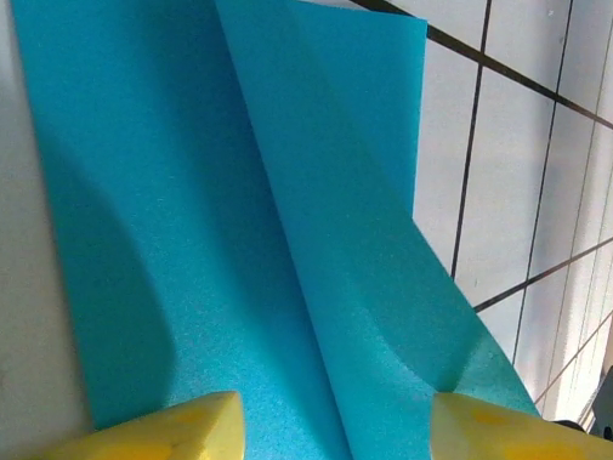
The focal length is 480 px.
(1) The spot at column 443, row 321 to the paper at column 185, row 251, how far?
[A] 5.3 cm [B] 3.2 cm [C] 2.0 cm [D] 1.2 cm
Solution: [A]
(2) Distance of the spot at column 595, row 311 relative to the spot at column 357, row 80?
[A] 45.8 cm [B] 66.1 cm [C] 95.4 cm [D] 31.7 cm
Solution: [A]
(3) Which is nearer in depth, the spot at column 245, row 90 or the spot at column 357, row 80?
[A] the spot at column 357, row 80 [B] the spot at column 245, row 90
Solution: [B]
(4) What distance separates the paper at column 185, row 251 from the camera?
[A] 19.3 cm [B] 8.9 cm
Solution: [B]
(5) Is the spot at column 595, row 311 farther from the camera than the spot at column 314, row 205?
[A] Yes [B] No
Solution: [A]
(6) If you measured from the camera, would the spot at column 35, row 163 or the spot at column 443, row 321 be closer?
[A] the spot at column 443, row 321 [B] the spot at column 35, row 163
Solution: [B]
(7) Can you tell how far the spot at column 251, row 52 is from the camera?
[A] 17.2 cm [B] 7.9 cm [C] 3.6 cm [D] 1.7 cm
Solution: [B]
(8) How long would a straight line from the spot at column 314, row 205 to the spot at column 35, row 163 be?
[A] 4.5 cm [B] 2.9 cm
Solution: [A]
